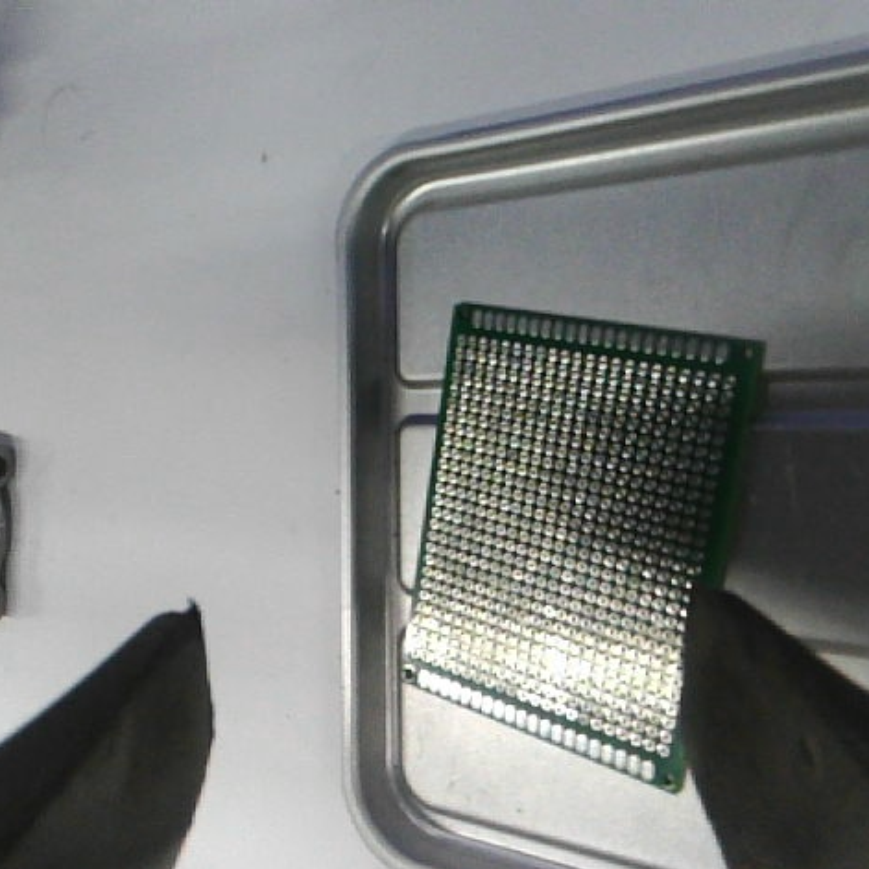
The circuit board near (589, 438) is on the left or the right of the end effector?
Right
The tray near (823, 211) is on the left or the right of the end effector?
Right
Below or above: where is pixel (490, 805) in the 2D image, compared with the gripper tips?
Below
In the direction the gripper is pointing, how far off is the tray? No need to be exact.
5cm
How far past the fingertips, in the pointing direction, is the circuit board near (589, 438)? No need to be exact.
6cm
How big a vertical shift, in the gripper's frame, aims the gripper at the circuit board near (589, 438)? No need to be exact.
1cm up
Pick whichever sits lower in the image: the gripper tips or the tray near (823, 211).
The gripper tips
